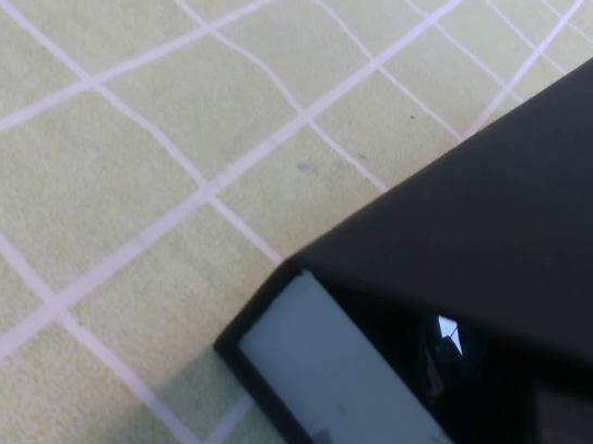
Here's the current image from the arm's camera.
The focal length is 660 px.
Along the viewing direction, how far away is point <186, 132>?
16.6 cm.
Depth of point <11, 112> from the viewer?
14.6 cm.
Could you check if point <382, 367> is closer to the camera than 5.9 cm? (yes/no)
No.
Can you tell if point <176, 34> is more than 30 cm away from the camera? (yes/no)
No.
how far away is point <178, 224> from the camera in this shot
15.0 cm.
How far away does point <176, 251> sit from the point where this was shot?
14.6 cm.
